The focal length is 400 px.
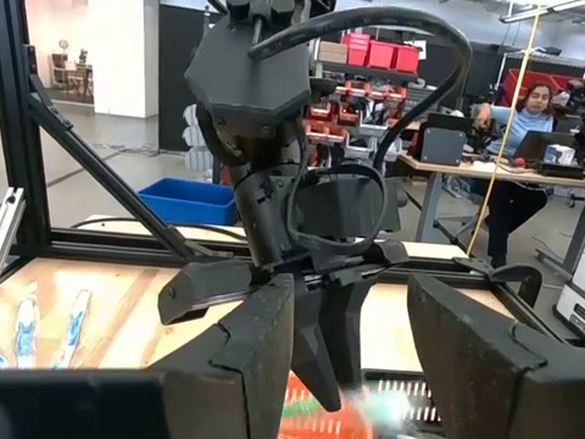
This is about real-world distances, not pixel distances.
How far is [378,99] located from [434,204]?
2.845 ft

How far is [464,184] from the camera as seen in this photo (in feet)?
11.326

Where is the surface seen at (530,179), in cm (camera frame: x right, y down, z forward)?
(133.8, -22.3, 213.6)

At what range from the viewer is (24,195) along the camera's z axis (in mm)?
563

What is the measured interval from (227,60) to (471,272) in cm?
59.1

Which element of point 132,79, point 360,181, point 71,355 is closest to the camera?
point 360,181

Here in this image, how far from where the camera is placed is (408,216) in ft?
10.845

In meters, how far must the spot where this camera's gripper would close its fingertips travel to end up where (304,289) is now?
0.123

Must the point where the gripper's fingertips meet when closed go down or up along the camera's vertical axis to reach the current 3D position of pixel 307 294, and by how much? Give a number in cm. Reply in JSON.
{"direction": "down", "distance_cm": 2.5}

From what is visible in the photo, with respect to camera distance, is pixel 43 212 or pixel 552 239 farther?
pixel 552 239

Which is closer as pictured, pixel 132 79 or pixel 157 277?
pixel 157 277

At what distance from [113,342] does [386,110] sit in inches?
76.12

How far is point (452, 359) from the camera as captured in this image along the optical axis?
77 millimetres

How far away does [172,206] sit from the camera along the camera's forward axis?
6.832 ft

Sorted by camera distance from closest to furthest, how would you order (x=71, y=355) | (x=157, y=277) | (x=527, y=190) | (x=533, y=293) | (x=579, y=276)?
(x=71, y=355), (x=157, y=277), (x=533, y=293), (x=579, y=276), (x=527, y=190)

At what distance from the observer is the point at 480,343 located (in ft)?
0.218

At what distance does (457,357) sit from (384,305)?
51.1cm

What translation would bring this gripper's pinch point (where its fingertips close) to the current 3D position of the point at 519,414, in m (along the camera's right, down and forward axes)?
(0.018, 0.010, -0.052)

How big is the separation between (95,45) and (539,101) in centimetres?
473.7

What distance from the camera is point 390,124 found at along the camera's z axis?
2120mm

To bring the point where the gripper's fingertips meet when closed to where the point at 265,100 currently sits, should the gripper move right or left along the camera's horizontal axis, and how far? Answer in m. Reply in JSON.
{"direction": "left", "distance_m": 0.030}

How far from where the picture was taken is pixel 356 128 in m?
2.117

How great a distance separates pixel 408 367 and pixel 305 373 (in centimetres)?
25.4

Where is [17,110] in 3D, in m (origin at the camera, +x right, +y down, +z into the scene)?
(-0.356, -0.142, 0.524)

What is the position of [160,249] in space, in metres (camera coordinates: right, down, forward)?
(-0.207, 0.047, 0.627)

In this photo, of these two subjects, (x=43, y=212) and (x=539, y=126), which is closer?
(x=43, y=212)

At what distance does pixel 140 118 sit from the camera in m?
5.139
